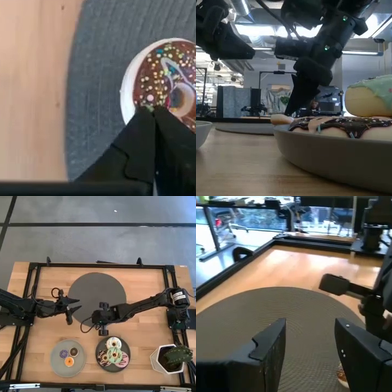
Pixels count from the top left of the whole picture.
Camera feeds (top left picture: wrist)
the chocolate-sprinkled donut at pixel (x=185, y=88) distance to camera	123mm
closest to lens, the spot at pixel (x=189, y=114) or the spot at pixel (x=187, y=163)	the spot at pixel (x=187, y=163)
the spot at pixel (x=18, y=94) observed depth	138mm
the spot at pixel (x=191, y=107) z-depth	123mm
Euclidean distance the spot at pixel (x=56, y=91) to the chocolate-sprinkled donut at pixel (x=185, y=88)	57mm
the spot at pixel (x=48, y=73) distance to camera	139mm
